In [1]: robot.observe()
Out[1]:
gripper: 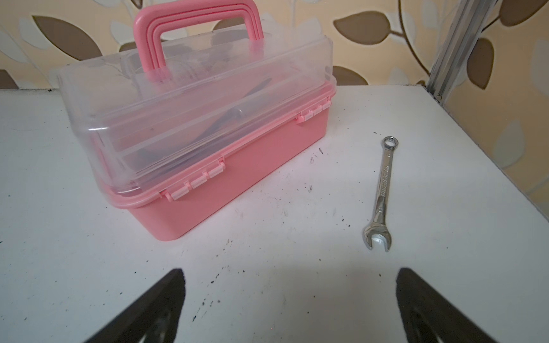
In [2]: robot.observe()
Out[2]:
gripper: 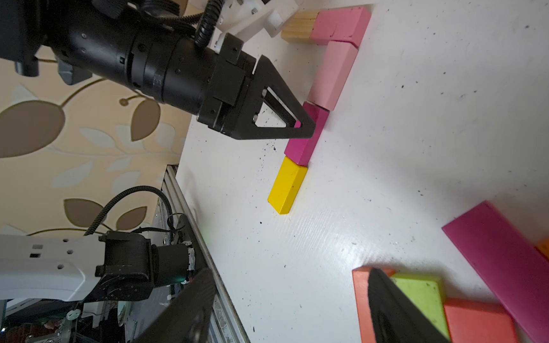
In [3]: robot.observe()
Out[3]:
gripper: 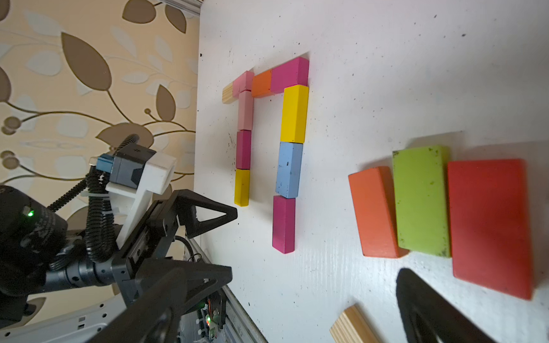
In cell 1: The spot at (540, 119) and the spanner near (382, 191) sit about 238 millimeters from each other.
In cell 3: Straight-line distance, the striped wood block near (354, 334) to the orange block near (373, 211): 95 millimeters.
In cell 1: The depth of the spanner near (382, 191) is 247 millimeters.
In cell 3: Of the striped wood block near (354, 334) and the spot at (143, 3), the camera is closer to the striped wood block near (354, 334).
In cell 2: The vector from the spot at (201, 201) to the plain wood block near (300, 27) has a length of 329 millimeters.
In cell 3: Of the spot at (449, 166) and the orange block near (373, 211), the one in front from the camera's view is the spot at (449, 166).
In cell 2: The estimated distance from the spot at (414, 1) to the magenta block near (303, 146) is 147 millimeters.
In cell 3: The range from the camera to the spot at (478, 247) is 105 millimeters.
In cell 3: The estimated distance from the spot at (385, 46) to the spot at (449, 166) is 99 millimeters.
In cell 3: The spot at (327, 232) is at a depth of 210 millimeters.
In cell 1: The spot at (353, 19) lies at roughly 380 millimeters from the camera.
